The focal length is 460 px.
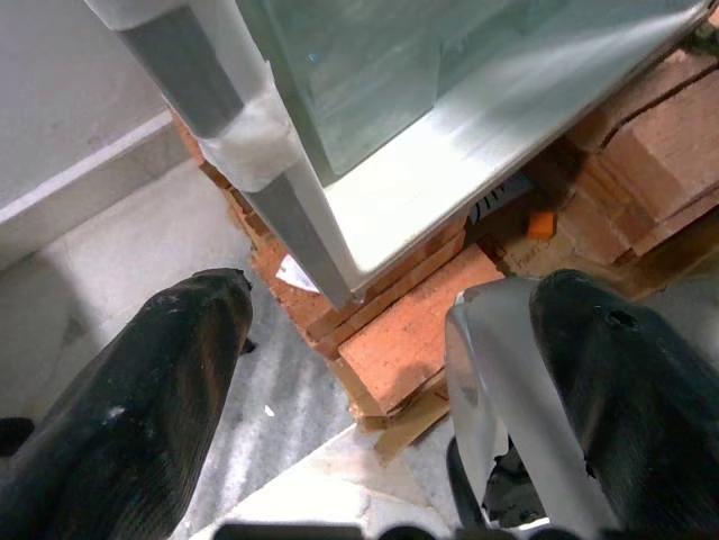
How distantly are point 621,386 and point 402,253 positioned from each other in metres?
0.305

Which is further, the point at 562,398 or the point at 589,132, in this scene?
the point at 589,132

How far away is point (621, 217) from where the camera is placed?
1.685ft

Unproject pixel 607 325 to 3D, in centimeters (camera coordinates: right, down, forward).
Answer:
(3.9, 0.9, 7.3)

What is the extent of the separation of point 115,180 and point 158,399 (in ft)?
2.492

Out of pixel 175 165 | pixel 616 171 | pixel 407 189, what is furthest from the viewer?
pixel 175 165

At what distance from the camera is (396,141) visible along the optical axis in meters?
0.390

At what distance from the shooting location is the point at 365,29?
282mm

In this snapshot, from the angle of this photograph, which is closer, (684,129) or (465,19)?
(465,19)

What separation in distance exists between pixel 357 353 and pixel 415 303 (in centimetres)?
9.0

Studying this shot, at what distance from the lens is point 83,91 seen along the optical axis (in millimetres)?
595

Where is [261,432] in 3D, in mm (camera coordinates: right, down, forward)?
(-138, 215, 600)

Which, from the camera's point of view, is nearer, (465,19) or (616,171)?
(465,19)

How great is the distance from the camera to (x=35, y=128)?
1.963ft

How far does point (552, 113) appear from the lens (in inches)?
15.26

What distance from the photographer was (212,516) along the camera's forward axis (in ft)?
1.881

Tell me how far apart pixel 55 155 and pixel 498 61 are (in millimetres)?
611

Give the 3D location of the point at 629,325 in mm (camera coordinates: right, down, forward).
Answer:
(42, 9, 72)

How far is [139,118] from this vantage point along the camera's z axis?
2.190 feet

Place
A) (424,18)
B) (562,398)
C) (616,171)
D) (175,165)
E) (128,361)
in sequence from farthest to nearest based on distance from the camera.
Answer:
(175,165) → (616,171) → (424,18) → (562,398) → (128,361)

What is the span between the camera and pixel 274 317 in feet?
2.134

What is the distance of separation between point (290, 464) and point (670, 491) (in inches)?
22.85
